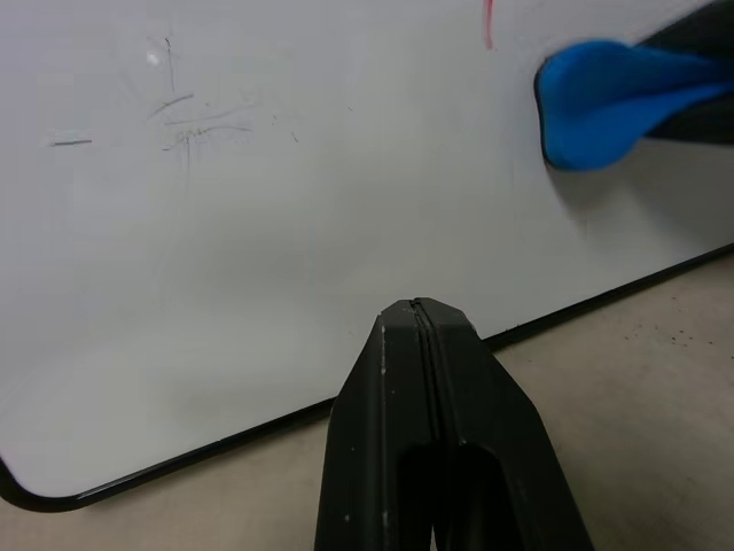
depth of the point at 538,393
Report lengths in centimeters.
14.2 centimeters
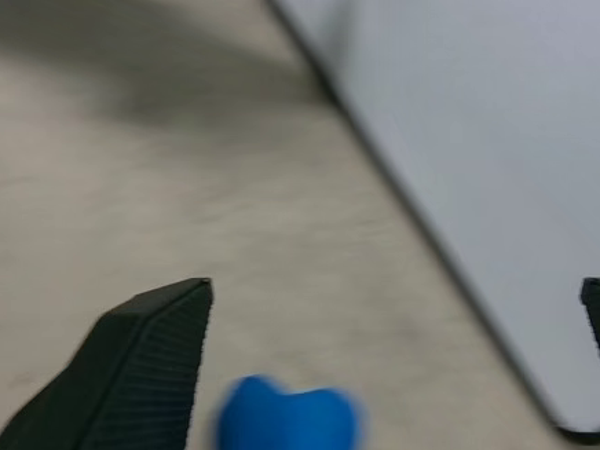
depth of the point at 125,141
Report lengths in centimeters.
19.4 centimeters
